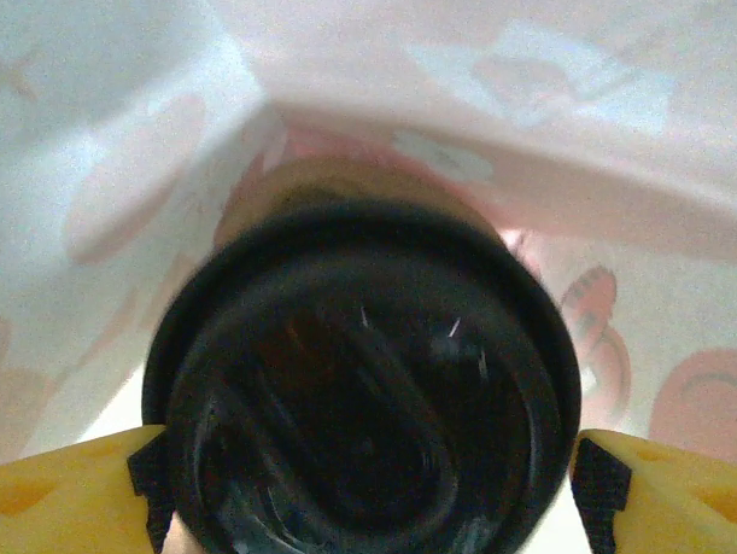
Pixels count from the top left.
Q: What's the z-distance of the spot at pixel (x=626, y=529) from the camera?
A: 7.5 cm
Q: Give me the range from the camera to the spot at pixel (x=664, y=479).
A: 6.8 cm
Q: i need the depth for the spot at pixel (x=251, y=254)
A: 9.1 cm
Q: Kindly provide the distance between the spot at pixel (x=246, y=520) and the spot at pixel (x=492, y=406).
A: 5.1 cm
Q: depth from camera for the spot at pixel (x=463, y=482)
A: 8.8 cm
